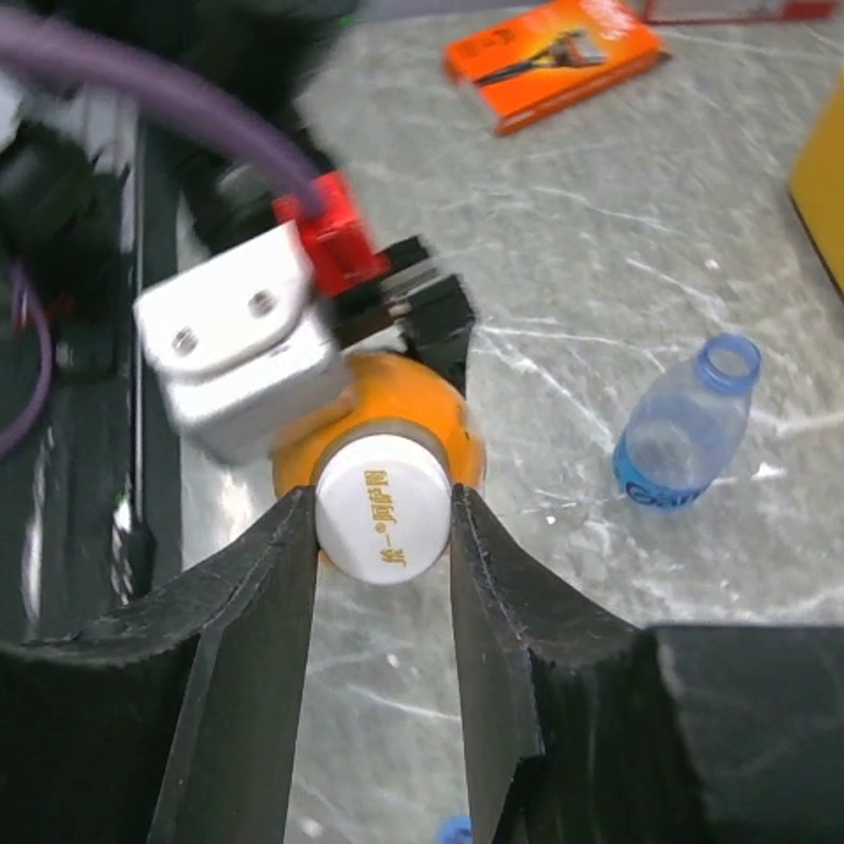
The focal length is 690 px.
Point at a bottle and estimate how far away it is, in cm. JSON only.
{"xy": [684, 429], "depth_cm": 38.3}
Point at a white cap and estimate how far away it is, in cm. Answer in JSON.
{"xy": [384, 491], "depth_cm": 14.8}
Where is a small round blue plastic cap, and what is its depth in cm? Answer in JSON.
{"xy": [728, 361], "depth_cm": 35.7}
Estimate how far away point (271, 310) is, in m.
0.159
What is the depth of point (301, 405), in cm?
16.1
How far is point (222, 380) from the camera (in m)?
0.158
